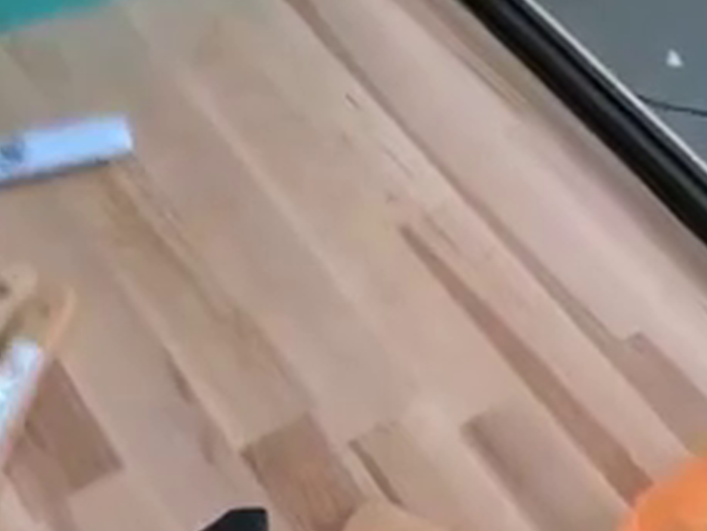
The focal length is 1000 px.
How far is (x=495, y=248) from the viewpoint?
526 millimetres

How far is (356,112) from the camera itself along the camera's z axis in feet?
1.893

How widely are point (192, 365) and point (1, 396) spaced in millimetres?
84

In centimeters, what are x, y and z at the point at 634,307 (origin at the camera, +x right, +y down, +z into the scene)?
(14.5, 2.2, 50.9)

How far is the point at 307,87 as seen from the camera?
23.06 inches

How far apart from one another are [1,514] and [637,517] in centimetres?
26.2

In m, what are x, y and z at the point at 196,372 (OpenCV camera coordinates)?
(-0.072, 0.050, 0.468)

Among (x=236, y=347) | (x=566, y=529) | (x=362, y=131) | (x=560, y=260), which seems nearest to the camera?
(x=566, y=529)

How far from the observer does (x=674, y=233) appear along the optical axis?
21.34 inches

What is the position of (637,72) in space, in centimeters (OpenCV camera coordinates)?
(54.2, -36.4, 191.7)

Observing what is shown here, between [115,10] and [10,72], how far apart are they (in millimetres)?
75

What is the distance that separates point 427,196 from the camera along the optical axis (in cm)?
54.4

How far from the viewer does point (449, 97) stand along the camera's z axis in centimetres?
59.1

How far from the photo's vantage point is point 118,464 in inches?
17.21

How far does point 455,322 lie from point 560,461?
8.7cm

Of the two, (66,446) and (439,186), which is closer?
(66,446)

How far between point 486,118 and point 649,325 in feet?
0.518

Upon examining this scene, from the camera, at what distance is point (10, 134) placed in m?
0.548

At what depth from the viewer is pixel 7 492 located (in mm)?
426

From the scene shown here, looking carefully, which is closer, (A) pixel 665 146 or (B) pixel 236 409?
(B) pixel 236 409

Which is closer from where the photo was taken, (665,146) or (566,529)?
(566,529)

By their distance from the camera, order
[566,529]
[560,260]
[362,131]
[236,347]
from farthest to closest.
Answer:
[362,131], [560,260], [236,347], [566,529]

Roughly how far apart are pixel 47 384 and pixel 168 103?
0.606ft
